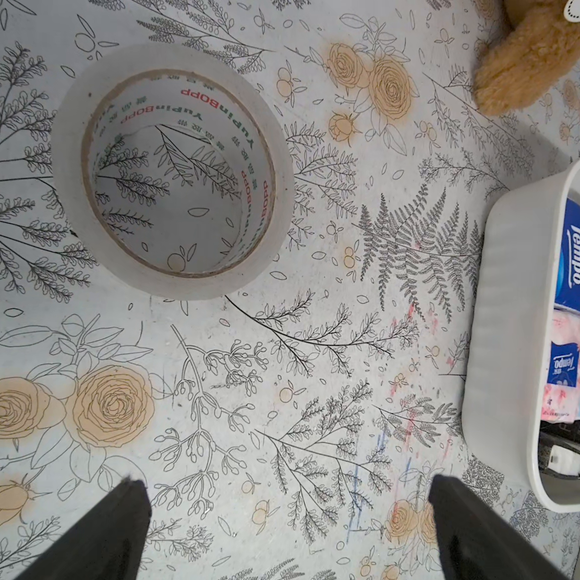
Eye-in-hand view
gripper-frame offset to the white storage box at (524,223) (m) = right by 0.182, up by 0.022, forward by 0.189
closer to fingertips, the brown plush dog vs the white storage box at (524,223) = white storage box
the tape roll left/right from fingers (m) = left by 0.058
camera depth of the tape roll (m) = 0.181
